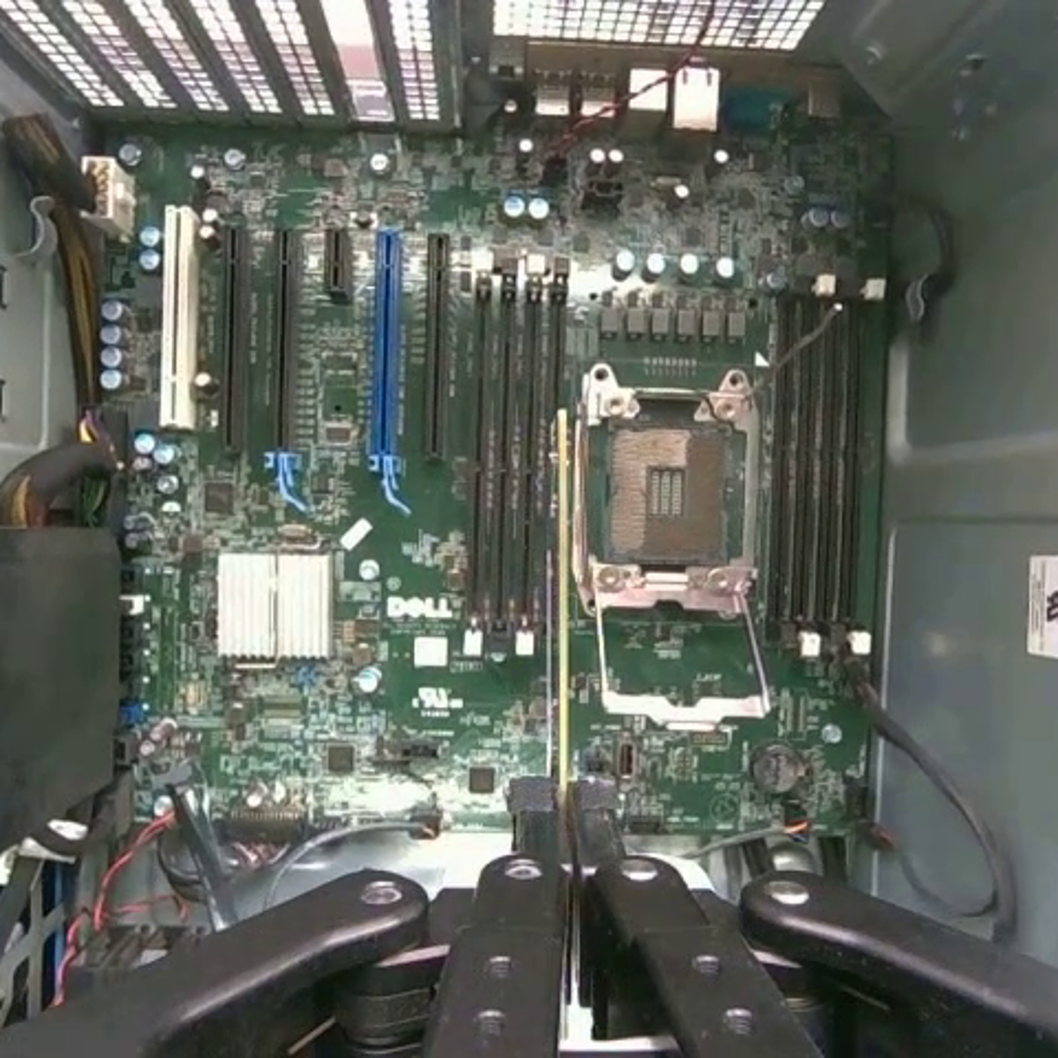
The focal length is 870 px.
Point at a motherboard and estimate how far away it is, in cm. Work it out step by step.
Pixel: (508, 417)
Opposite edges: (479, 828), (500, 134)
Apparent size = √((500 − 479)² + (828 − 134)²) = 694 px
Real size ≈ 28.9 cm
Distance from the camera = focal length × real size / apparent size = 870 × 28.9 / 694 = 36.2 cm
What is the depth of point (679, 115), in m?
0.33
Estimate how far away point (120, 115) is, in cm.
34.4
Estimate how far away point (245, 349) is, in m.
0.35
